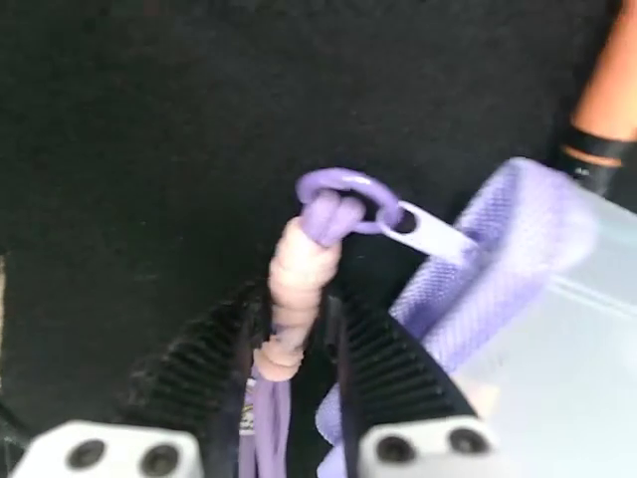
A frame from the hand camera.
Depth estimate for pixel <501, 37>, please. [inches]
3.9 in
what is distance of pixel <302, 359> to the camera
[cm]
14.6 cm
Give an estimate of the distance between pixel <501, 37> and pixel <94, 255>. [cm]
11.8 cm
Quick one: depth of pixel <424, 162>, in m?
0.113 m
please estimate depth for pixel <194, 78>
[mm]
104 mm
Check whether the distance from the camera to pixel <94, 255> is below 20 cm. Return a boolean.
True
